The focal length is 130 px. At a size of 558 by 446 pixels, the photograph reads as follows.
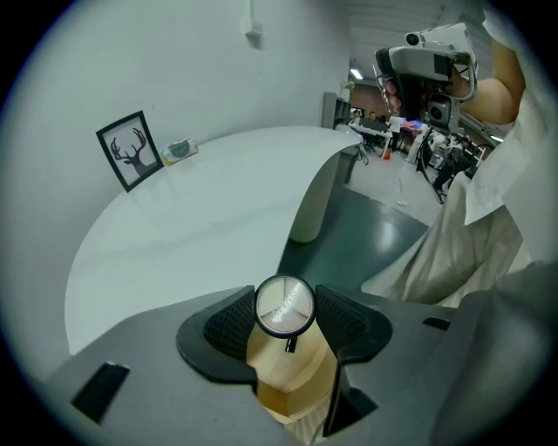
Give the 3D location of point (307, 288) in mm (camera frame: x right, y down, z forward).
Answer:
(18, 50, 91)

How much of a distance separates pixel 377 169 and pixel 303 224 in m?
2.47

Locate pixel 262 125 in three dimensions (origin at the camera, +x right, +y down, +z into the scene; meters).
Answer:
(-0.126, -0.607, 0.710)

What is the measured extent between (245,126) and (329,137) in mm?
456

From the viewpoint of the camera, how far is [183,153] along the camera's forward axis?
0.35m

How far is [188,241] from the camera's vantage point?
14.8 cm

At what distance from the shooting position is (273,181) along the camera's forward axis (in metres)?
0.24

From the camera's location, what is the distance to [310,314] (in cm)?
8.1

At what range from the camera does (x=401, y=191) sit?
176.8 centimetres

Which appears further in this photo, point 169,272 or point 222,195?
point 222,195

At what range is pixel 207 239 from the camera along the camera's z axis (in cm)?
15.1

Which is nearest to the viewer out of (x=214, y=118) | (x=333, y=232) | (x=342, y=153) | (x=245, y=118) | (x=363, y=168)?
(x=214, y=118)

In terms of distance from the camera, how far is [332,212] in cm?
125.4

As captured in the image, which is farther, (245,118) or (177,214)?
(245,118)

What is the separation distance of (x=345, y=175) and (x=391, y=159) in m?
2.73

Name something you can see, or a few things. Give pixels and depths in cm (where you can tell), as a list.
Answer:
- open light-wood drawer [292, 383]
- white table [201, 218]: 17.6 cm
- pale table leg [313, 196]: 73.6 cm
- small box [179, 149]: 33.6 cm
- small round makeup compact [285, 305]: 8.3 cm

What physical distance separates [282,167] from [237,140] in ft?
1.10

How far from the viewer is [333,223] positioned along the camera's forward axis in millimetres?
1162
